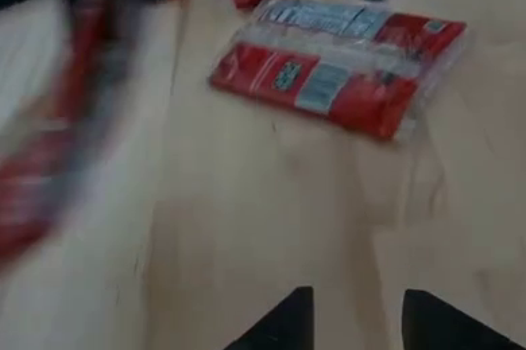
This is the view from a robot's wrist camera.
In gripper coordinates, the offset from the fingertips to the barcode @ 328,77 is 0.8 centimeters to the left, 5.5 centimeters up and 20.4 centimeters forward.
